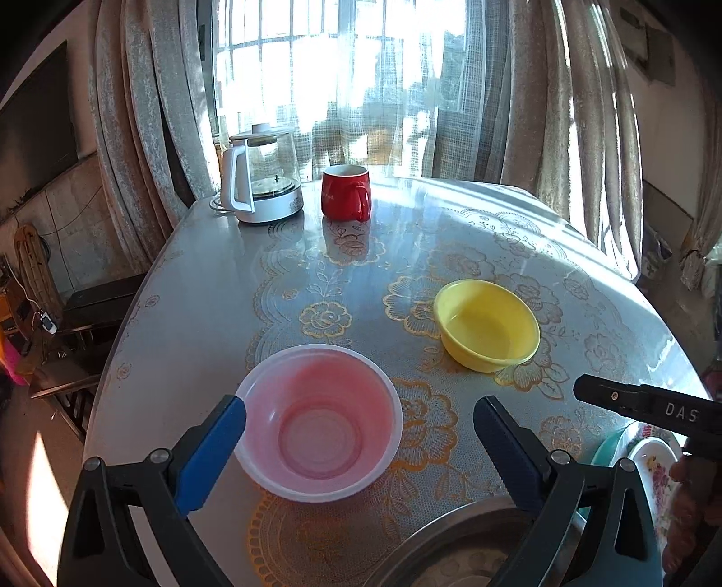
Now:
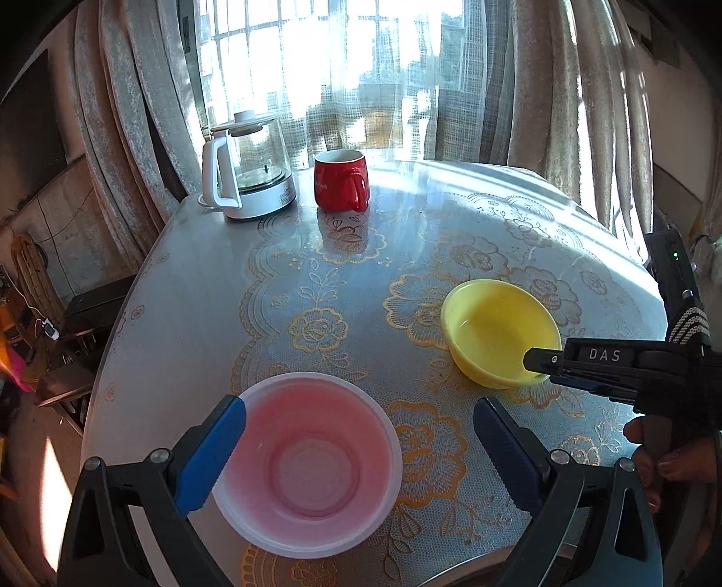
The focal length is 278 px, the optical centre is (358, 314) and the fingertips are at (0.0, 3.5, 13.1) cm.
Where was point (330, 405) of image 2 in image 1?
[339, 375]
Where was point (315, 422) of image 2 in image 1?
[323, 393]
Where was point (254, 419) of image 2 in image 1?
[268, 389]
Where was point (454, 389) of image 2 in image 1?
[445, 371]
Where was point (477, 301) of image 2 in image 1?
[466, 297]
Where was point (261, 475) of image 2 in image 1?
[273, 441]
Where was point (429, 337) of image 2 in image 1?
[423, 329]
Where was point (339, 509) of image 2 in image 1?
[343, 471]
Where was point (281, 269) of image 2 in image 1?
[291, 268]
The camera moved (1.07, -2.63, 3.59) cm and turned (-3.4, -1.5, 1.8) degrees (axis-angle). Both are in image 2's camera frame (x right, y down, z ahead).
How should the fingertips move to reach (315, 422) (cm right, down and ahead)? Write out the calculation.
Same point in image 1: (323, 393)
Lens distortion: too large to triangulate
Depth by eye: about 19.0 cm
Right of the camera: about -3.1 cm
Down from the camera: about 7.9 cm
Offset = (right, down, depth) - fingertips = (-3.1, 7.9, 19.0) - (0.0, 3.5, 13.1) = (-3.1, 4.4, 5.9) cm
Between the fingers? no
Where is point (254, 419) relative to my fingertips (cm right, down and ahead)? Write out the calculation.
Same point in image 1: (268, 389)
Lens distortion: too large to triangulate
Depth by eye: about 16.7 cm
Right of the camera: about -7.0 cm
Down from the camera: about 7.0 cm
Offset = (right, down, depth) - fingertips = (-7.0, 7.0, 16.7) - (0.0, 3.5, 13.1) = (-7.0, 3.5, 3.6) cm
Between the fingers? no
